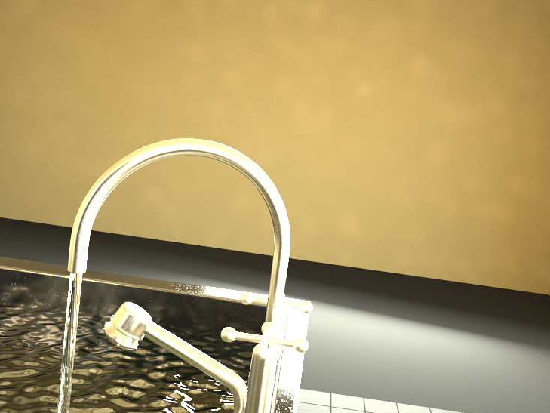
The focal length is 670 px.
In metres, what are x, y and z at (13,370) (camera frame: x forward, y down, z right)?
(1.46, 0.35, -0.56)

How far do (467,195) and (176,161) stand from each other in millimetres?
2623

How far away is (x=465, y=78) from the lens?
5.76 m

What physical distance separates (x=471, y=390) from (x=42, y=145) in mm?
4417

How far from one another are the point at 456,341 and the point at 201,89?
3.16m

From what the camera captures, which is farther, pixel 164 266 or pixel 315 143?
pixel 315 143

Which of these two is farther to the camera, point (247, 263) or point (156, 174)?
point (156, 174)

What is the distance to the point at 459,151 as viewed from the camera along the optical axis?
19.2ft

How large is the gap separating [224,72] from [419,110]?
175cm

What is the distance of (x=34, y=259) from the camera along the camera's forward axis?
16.2 feet

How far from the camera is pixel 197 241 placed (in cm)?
614

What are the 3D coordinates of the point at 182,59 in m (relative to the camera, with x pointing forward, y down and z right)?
(5.95, -1.31, -0.82)

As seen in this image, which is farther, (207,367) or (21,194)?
(21,194)

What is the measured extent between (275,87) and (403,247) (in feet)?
6.00

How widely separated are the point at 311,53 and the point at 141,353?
180 inches

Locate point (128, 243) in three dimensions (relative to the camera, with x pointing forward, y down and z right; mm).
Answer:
(5856, 319, -1266)

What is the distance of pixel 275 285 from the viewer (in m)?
0.84

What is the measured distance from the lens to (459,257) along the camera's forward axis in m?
5.96

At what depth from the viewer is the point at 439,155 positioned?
231 inches

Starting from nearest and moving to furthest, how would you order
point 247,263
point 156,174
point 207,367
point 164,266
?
point 207,367 < point 164,266 < point 247,263 < point 156,174

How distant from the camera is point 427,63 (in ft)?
18.9

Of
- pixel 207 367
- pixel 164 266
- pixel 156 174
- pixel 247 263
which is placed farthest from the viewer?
pixel 156 174

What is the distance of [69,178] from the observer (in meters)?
6.17
